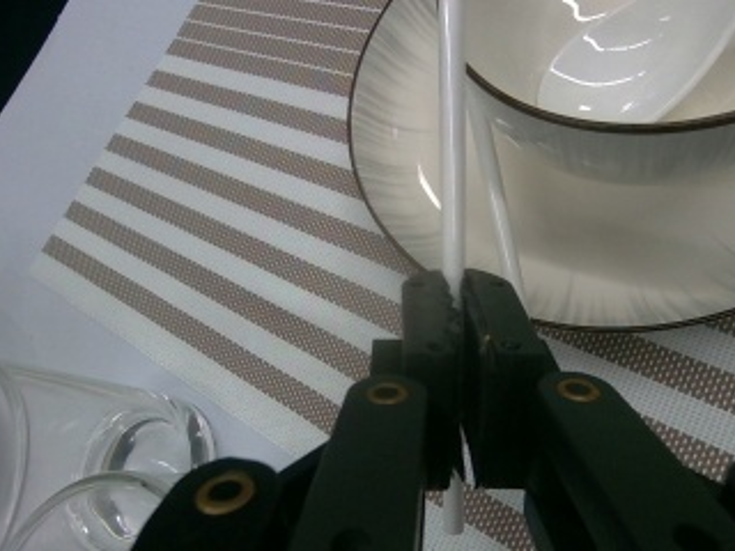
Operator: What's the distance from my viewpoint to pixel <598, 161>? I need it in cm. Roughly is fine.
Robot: Roughly 12 cm from the viewpoint.
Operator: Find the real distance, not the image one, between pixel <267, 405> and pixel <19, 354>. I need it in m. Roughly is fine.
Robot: Best guess: 0.16 m.
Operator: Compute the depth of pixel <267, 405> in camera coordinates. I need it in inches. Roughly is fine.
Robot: Close to 8 in.
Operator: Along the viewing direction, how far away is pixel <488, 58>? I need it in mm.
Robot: 152 mm, roughly.
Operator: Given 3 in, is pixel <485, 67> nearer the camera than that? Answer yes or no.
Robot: No
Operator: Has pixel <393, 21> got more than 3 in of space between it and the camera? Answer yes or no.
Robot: Yes
